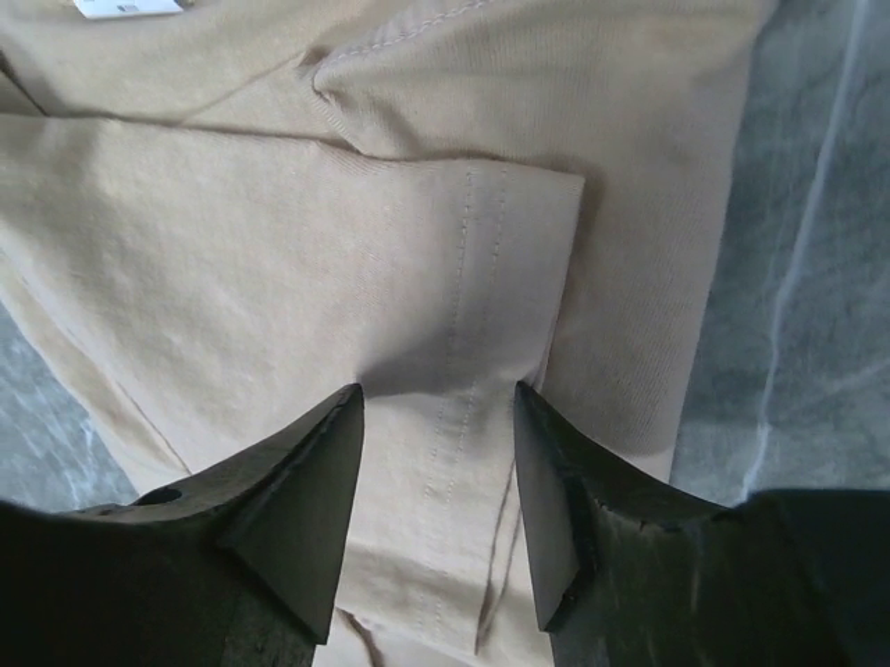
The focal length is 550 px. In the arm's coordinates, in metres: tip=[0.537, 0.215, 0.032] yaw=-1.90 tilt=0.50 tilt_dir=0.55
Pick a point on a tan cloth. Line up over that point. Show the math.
Tan cloth: at (212, 267)
Going straight down, the gripper lands at: (444, 387)
Offset right in the picture ≈ -0.072 m
Offset up in the picture ≈ 0.026 m
Picture right, in the arm's axes = (cos(yaw), sin(yaw)) = (cos(-1.90), sin(-1.90)) = (-0.323, -0.946)
Picture up, in the arm's axes = (-sin(yaw), cos(yaw)) = (0.946, -0.323)
Move = offset right × picture right + offset up × picture up = -0.072 × (-0.323, -0.946) + 0.026 × (0.946, -0.323) = (0.048, 0.060) m
Goal = tip + move = (0.537, 0.215) + (0.048, 0.060) = (0.585, 0.275) m
Length of the move = √(0.048² + 0.060²) = 0.077 m
Lined up before the move (within 0.02 m)? 0.077 ≥ 0.02, so no
